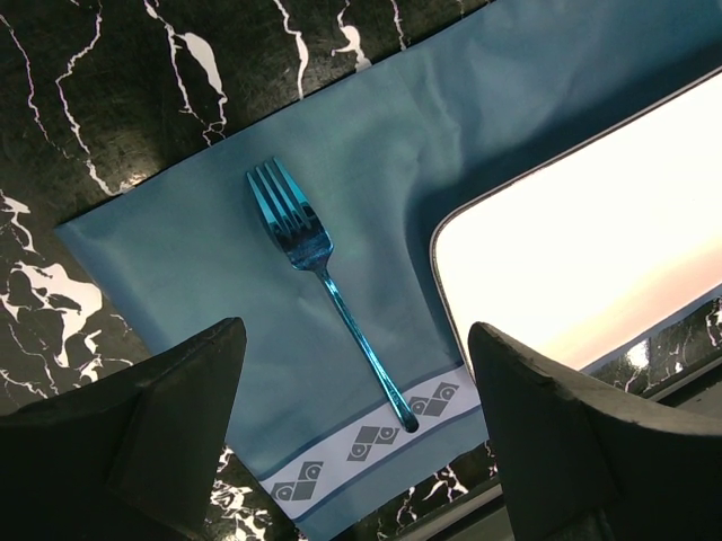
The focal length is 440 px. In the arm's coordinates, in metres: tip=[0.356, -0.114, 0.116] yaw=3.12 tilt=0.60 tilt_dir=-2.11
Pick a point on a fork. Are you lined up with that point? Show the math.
Fork: pixel (299, 233)
Spot straight below the gripper: (303, 254)
Gap right in the image ≈ -0.002 m
Gap up in the image ≈ 0.011 m
Image right, in the arm's axes = (cos(yaw), sin(yaw)) = (cos(3.12), sin(3.12)) = (-1.000, 0.022)
Image up, in the arm's axes = (-sin(yaw), cos(yaw)) = (-0.022, -1.000)
Move = gap right * image right + gap up * image up = -0.002 * (-1.000, 0.022) + 0.011 * (-0.022, -1.000) = (0.002, -0.011) m
New position = tip + move = (0.356, -0.114) + (0.002, -0.011) = (0.358, -0.125) m
Length of the move = sqrt(0.002^2 + (-0.011)^2) = 0.011 m
Lined up (within 0.02 m)? 0.011 < 0.02, so yes
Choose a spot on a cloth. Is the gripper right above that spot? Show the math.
Cloth: pixel (417, 134)
Spot straight below the gripper: (303, 254)
Gap right in the image ≈ 0.066 m
Gap up in the image ≈ 0.059 m
Image right, in the arm's axes = (cos(yaw), sin(yaw)) = (cos(3.12), sin(3.12)) = (-1.000, 0.022)
Image up, in the arm's axes = (-sin(yaw), cos(yaw)) = (-0.022, -1.000)
Move = gap right * image right + gap up * image up = 0.066 * (-1.000, 0.022) + 0.059 * (-0.022, -1.000) = (-0.067, -0.058) m
New position = tip + move = (0.356, -0.114) + (-0.067, -0.058) = (0.289, -0.172) m
Length of the move = sqrt((-0.067)^2 + (-0.058)^2) = 0.089 m
Lined up (within 0.02 m)? 0.089 >= 0.02, so no
